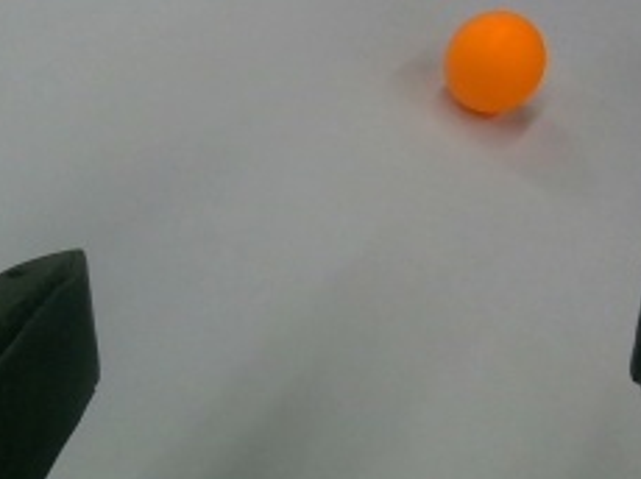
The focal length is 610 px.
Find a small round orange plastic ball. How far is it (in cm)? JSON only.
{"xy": [494, 59], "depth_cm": 23.0}
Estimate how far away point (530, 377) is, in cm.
18.1
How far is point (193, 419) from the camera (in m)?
0.161
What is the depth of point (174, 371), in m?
0.168
